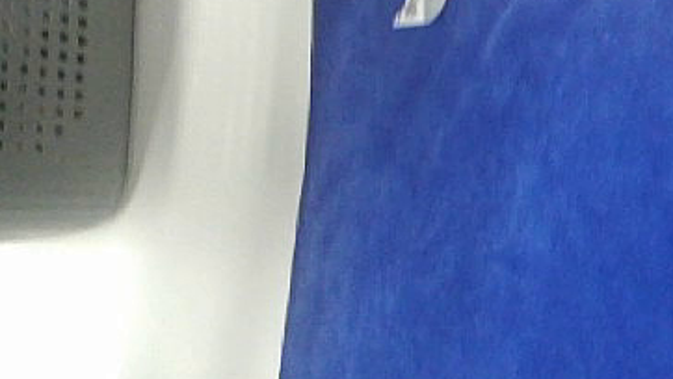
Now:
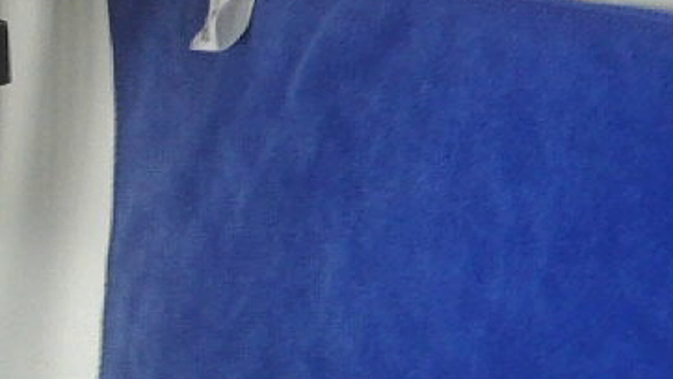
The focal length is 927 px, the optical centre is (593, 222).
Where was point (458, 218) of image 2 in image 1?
[637, 130]
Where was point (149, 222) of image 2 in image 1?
[345, 172]
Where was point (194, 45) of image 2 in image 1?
[398, 22]
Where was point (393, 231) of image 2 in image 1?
[579, 147]
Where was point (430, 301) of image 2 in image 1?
[613, 197]
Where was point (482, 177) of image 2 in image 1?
[657, 96]
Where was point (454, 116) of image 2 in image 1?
[632, 54]
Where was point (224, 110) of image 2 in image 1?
[421, 74]
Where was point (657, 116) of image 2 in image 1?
out of view
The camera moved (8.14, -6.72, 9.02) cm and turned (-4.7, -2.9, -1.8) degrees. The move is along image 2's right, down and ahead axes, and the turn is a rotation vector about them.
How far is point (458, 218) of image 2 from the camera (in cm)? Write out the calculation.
In image 1: (637, 130)
Lens distortion: small
Without the rotation = (637, 130) rotated by (4.7, 2.9, 1.8) degrees = (689, 54)
Disparity in x = 689 - 458 = 231 px
Pixels from centre = 689 - 593 = 96 px
Depth = (focal length * move right - pixels from centre * move ahead) / disparity = (927 * 8.14 - 96 * 9.02) / 231 = (7545.78 - 865.92) / 231 = 6679.86 / 231 = 28.9 cm
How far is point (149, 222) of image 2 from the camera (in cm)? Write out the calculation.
In image 1: (345, 172)
Lens distortion: small
Without the rotation = (345, 172) rotated by (4.7, 2.9, 1.8) degrees = (396, 89)
Disparity in x = 396 - 149 = 247 px
Pixels from centre = 396 - 593 = -197 px
Depth = (focal length * move right - pixels from centre * move ahead) / disparity = (927 * 8.14 - (-197) * 9.02) / 247 = (7545.78 - (-1776.94)) / 247 = 9322.72 / 247 = 37.7 cm
